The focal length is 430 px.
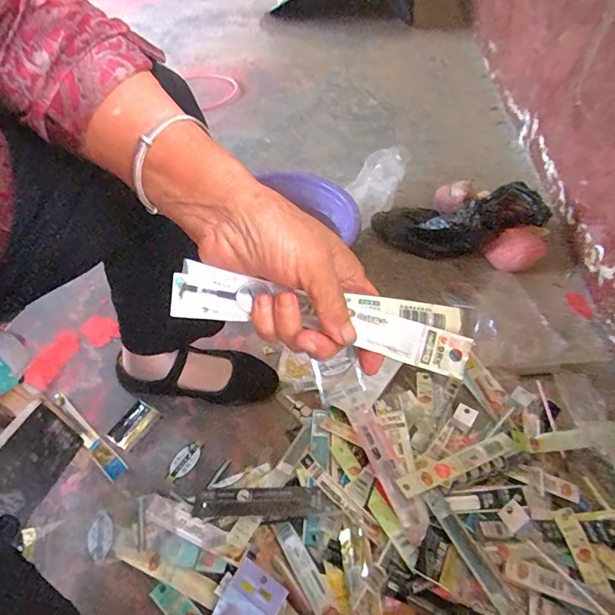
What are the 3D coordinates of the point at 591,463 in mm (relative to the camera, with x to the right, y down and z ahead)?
(379, 207, 575)

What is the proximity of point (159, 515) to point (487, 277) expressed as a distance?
0.668 metres

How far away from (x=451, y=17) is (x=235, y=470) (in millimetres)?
2189

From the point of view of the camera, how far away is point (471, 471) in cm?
53.8

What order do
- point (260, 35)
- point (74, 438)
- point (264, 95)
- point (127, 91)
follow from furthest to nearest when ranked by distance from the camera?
1. point (260, 35)
2. point (264, 95)
3. point (74, 438)
4. point (127, 91)

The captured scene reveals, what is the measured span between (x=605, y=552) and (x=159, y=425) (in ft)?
1.887

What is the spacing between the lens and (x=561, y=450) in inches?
22.63

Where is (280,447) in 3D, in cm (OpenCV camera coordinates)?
(-3.6, 19.0, 58.6)

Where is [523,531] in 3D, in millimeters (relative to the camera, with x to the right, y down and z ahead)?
(244, 253, 488)

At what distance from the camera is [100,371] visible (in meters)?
0.678

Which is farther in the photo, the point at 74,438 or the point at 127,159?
the point at 74,438

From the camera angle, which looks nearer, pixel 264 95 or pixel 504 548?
pixel 504 548

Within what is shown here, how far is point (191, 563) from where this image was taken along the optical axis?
0.496m

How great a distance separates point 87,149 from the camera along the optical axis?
0.269 meters

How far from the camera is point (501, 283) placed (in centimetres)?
78.6

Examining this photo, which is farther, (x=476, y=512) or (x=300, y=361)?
(x=300, y=361)

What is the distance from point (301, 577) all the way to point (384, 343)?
1.115 ft

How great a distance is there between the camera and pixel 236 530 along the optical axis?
0.504 metres

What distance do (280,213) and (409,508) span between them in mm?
417

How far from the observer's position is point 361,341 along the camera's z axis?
25.7 cm

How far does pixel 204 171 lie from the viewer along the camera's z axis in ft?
0.795

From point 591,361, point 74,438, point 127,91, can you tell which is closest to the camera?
point 127,91

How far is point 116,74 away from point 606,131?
0.898 m
